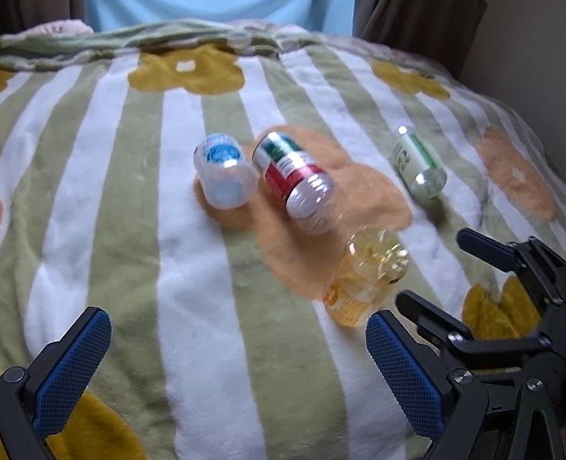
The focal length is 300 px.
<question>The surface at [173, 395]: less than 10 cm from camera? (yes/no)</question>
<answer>no</answer>
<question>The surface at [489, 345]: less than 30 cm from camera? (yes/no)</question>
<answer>yes</answer>
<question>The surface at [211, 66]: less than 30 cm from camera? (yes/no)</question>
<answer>no</answer>
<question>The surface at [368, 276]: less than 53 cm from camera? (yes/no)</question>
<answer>yes</answer>
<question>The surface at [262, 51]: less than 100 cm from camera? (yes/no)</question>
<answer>yes</answer>
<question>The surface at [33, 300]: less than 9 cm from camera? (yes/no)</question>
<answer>no</answer>
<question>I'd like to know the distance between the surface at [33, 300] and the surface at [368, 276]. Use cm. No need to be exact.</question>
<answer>30 cm</answer>
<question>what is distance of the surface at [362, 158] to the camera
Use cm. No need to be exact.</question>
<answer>45 cm</answer>
